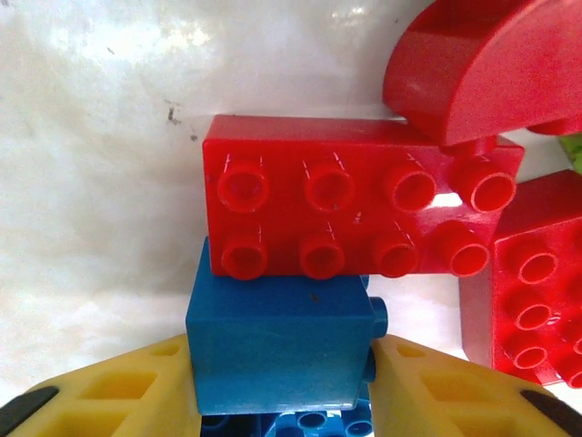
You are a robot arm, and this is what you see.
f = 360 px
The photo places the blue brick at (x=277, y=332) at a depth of 7.4cm.
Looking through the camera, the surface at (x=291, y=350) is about 7.7cm away.
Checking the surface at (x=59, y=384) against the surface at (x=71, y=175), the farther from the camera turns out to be the surface at (x=71, y=175).
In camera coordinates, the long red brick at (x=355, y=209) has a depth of 7.3cm.
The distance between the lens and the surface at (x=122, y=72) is 7.6cm.
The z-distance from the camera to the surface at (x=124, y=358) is 7.5cm.
